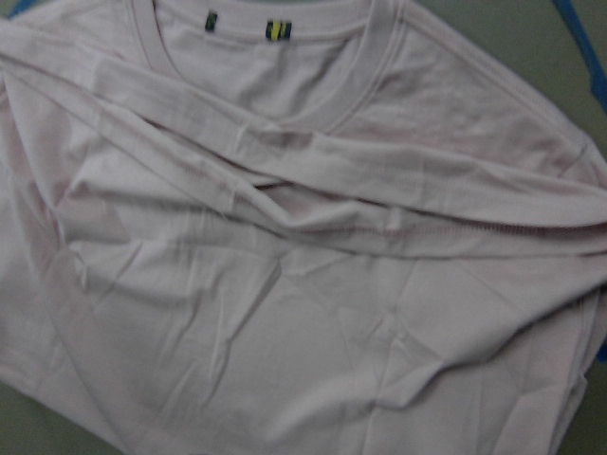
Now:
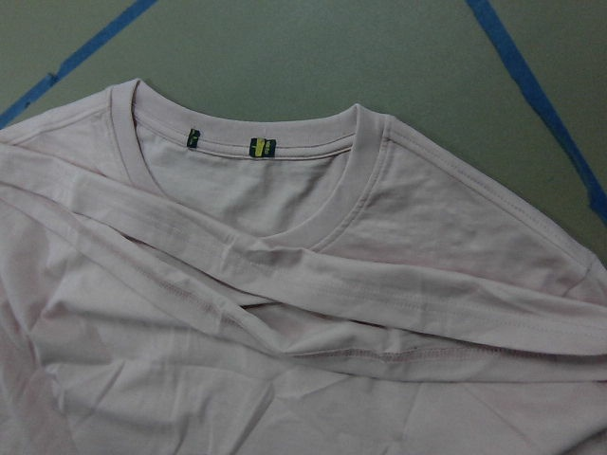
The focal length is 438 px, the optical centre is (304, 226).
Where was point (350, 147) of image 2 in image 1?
[364, 30]
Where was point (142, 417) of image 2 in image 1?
[159, 290]
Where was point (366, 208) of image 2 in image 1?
[376, 92]
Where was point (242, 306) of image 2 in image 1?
[254, 186]
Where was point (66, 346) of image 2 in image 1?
[88, 224]
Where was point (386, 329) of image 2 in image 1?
[388, 208]
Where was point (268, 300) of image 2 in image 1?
[279, 180]
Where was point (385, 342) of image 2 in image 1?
[386, 220]
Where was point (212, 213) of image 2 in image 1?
[228, 97]
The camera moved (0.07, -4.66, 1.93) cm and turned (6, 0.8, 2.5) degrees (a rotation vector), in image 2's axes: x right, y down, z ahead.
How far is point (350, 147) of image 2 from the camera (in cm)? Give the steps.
Match in image 1: (364, 30)
Lens distortion: small
Without the rotation = (364, 30) rotated by (-6, -0.8, -2.5) degrees = (348, 81)
Disparity in y = 81 - 147 = -66 px
Pixels from centre = 81 - 226 = -145 px
Depth = (focal length × move down - pixels from centre × move ahead) / disparity = (438 × (-4.66) - (-145) × 1.93) / (-66) = (-2041.08 - (-279.85)) / (-66) = -1761.23 / (-66) = 26.7 cm
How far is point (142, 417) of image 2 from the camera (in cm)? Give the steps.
Match in image 1: (159, 290)
Lens distortion: small
Without the rotation = (159, 290) rotated by (-6, -0.8, -2.5) degrees = (153, 345)
Disparity in y = 345 - 417 = -72 px
Pixels from centre = 345 - 226 = 119 px
Depth = (focal length × move down - pixels from centre × move ahead) / disparity = (438 × (-4.66) - 119 × 1.93) / (-72) = (-2041.08 - 229.67) / (-72) = -2270.75 / (-72) = 31.5 cm
